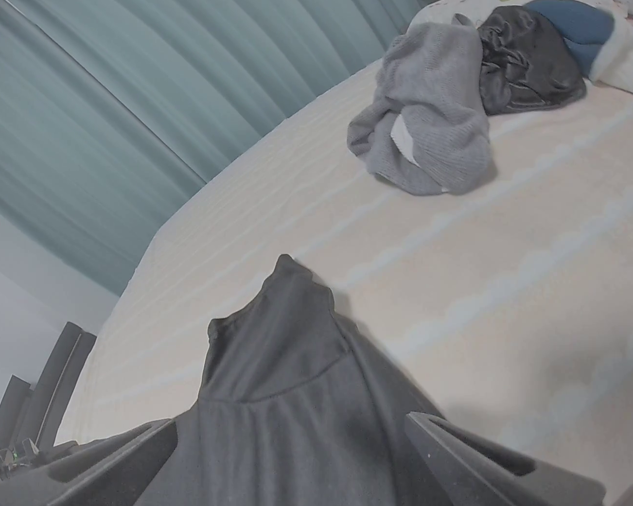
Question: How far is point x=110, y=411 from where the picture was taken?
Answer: Approximately 31 centimetres.

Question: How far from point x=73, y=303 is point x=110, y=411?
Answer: Approximately 228 centimetres.

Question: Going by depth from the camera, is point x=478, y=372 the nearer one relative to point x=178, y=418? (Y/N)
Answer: Y.

